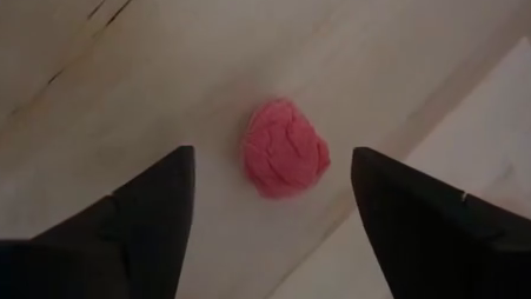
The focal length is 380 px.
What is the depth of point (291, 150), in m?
0.123
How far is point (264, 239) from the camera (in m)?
0.141
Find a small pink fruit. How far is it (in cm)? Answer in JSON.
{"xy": [285, 147], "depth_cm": 12.3}
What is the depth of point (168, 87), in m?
0.118
